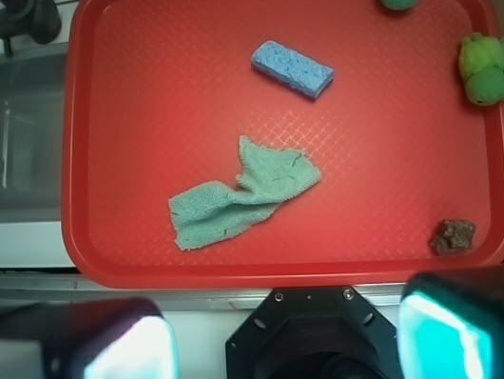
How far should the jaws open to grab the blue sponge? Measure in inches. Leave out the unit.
1.2
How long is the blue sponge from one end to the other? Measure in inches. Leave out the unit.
2.8
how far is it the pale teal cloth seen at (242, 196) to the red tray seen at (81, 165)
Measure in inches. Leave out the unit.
6.1
